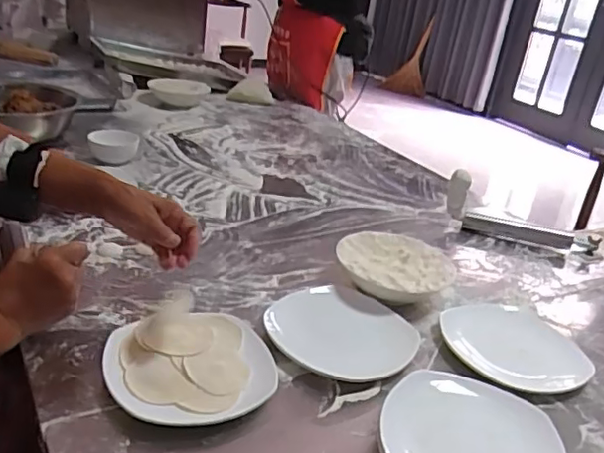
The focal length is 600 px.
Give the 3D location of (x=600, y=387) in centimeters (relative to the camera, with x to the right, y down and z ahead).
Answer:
(37.0, 20.0, 74.4)

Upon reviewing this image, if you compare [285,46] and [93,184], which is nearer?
[93,184]

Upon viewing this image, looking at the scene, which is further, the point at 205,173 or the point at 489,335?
the point at 205,173

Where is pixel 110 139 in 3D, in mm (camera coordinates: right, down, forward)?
(-388, -176, 1211)

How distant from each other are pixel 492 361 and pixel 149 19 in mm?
1712

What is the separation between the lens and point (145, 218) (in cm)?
72.9

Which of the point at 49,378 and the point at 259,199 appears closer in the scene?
the point at 49,378

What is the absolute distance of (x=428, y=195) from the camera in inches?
50.99

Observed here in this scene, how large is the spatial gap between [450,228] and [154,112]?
85.5 cm

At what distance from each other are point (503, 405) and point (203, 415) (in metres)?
0.317

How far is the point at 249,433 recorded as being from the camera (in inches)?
23.80

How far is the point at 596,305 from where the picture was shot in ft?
3.056

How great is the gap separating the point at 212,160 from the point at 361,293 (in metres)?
0.580

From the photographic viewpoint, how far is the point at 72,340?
68.1 cm

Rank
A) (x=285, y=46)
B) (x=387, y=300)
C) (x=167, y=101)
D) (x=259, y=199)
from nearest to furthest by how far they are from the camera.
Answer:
(x=387, y=300)
(x=259, y=199)
(x=167, y=101)
(x=285, y=46)

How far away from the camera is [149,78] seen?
5.437 ft

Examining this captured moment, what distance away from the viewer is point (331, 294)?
0.805 metres

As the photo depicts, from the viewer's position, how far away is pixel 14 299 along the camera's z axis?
0.616 m

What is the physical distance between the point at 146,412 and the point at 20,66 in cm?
156.1

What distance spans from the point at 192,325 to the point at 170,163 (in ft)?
1.967

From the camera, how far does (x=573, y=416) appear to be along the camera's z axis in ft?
2.274

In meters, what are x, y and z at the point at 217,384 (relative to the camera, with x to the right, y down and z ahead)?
(-0.091, 0.169, 0.637)

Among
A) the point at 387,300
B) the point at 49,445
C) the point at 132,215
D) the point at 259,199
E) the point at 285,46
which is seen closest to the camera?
the point at 49,445
